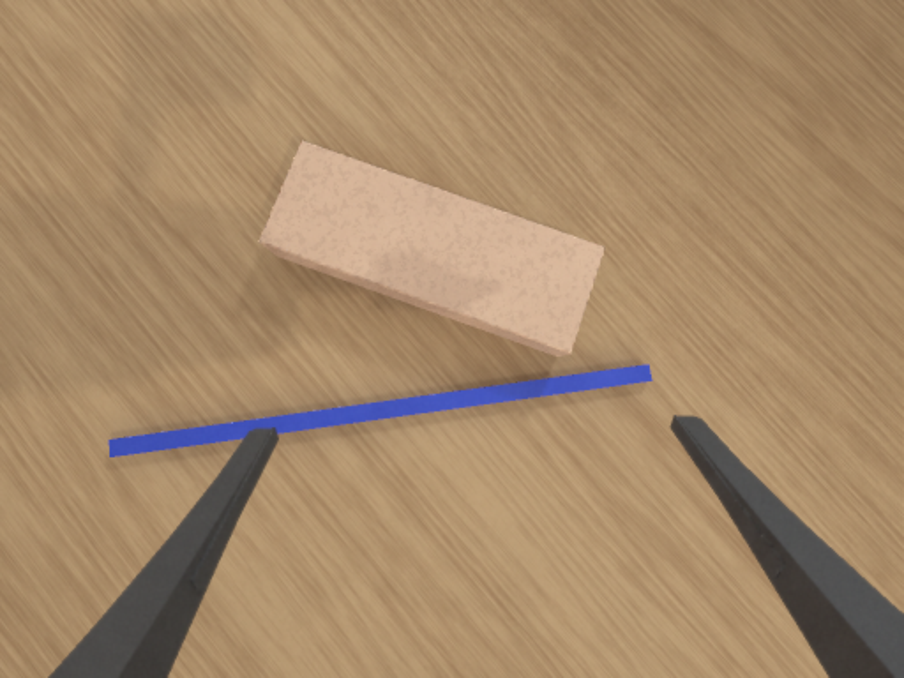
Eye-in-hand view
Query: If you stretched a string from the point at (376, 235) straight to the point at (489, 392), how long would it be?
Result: 9 centimeters
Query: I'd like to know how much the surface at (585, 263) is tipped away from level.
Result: 0 deg
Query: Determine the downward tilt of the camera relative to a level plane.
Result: 84 deg
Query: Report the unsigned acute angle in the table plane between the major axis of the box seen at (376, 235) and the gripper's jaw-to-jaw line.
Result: 21 deg
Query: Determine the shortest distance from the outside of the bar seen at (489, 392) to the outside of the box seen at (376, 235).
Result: 1 centimeter
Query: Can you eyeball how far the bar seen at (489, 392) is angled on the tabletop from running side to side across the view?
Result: 8 deg
